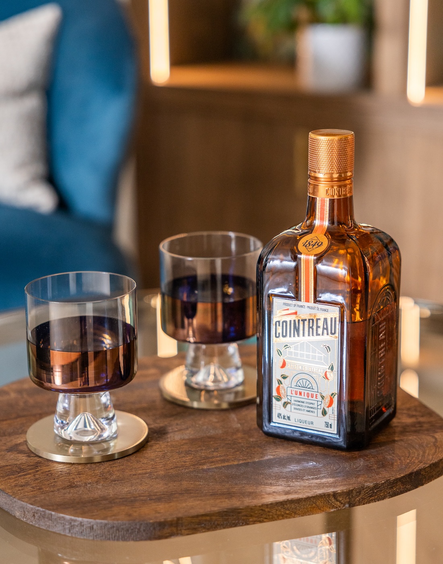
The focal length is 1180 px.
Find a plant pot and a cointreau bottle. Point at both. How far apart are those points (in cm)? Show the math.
Plant pot: at (331, 57), depth ≈ 220.1 cm
Cointreau bottle: at (329, 314), depth ≈ 86.2 cm
Gap in the image plane ≈ 46.0 cm
Depth gap = 220.1 − 86.2 = 133.9 cm
Distance = √(gap in the image plane² + depth gap²) = √(46.0² + 133.9²) = 141.6 cm
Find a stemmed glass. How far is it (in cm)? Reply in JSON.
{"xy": [82, 349], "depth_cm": 85.9}
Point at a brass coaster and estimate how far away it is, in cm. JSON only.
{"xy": [88, 452], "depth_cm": 88.4}
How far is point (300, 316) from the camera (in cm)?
87.3
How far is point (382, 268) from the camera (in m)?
0.88
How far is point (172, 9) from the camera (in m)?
2.43
